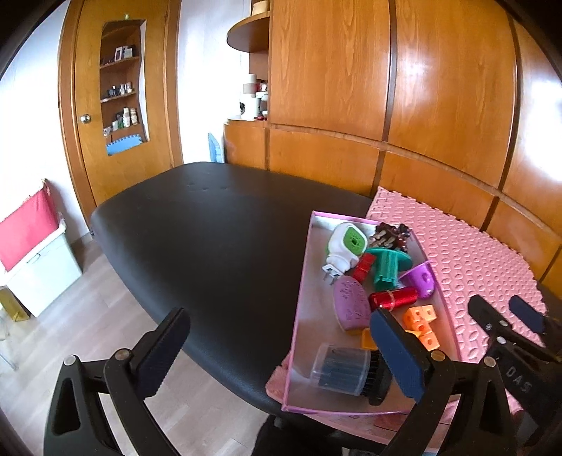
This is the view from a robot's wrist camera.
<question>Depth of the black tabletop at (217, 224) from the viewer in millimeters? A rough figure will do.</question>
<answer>roughly 444 millimeters</answer>
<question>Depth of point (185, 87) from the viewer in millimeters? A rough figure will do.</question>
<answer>roughly 1301 millimeters</answer>
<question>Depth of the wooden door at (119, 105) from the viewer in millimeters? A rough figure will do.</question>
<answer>roughly 1534 millimeters</answer>
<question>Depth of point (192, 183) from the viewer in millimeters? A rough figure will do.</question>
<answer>roughly 637 millimeters</answer>
